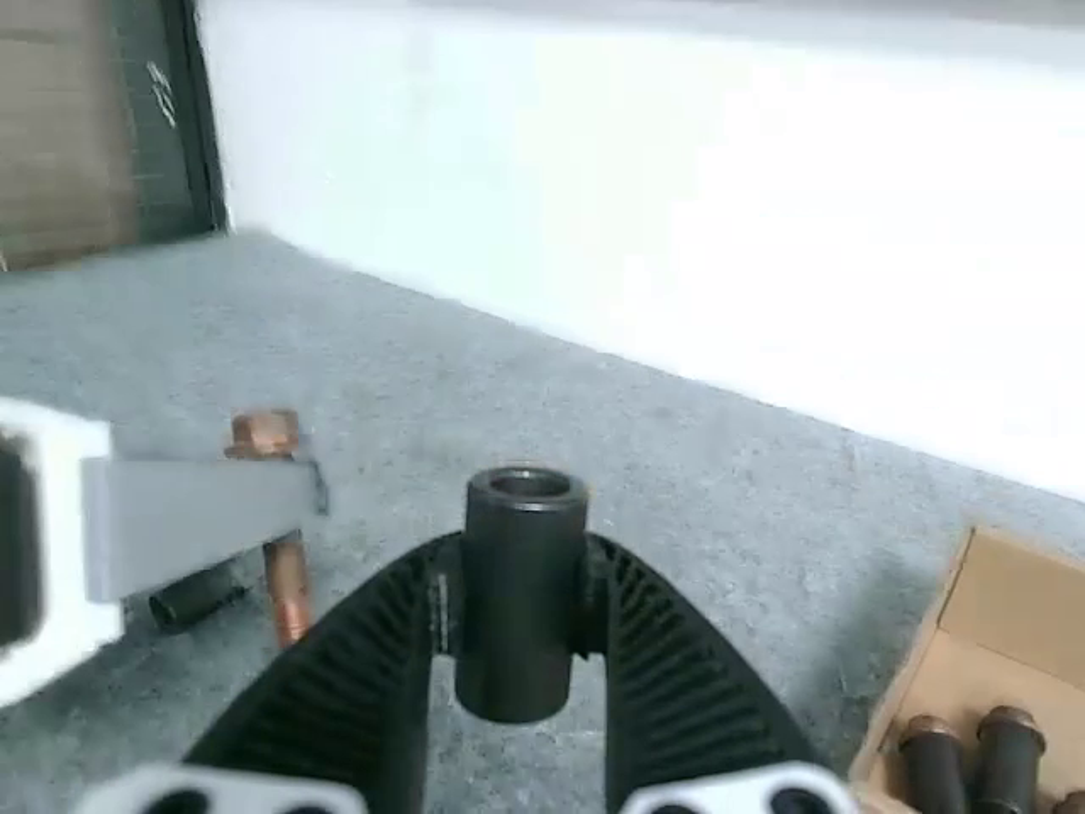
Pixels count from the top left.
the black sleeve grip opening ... 2.1 cm
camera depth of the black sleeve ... 11.5 cm
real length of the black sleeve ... 4.1 cm
